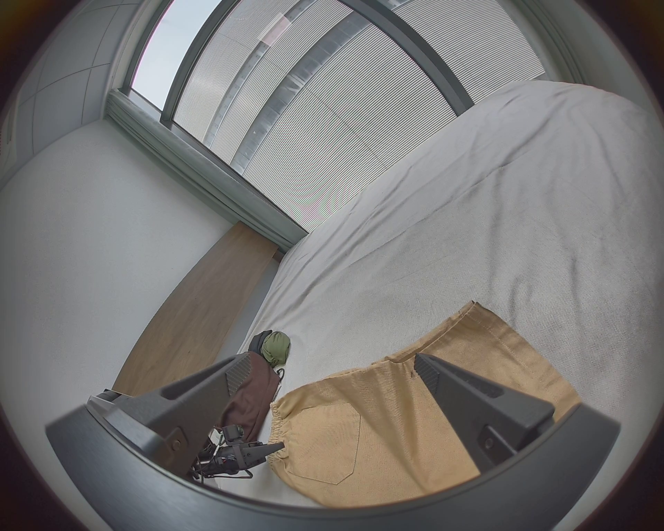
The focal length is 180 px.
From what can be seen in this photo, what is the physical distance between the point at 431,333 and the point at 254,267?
1.220m

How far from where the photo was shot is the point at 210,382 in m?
0.055

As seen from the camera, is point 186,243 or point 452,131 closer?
point 452,131

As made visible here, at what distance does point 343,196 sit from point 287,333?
3.155 feet

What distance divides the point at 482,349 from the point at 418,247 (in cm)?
24.8

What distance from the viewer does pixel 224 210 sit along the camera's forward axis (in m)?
1.254

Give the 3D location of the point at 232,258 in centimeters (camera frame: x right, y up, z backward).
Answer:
(-68.0, 4.7, -113.8)

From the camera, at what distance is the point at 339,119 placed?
2.906 ft

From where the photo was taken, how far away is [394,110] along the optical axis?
2.622 ft

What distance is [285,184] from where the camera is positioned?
120.4cm

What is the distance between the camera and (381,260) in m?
0.440

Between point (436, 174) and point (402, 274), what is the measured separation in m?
0.385

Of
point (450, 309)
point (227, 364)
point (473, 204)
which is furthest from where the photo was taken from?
point (473, 204)

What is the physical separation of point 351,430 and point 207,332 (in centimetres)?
93.9

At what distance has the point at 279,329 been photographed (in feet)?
2.116

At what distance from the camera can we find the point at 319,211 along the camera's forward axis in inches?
50.95

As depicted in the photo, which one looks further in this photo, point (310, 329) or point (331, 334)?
point (310, 329)

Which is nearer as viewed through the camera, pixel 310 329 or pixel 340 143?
pixel 310 329

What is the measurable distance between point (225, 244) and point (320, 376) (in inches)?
45.27

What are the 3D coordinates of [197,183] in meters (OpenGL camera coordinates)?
(-1.012, 0.625, -1.090)

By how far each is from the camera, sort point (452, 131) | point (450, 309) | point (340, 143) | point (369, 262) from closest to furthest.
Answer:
point (450, 309), point (369, 262), point (452, 131), point (340, 143)

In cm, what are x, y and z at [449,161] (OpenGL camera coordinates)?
(38.5, 33.9, -46.8)

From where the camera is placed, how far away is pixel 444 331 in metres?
0.201
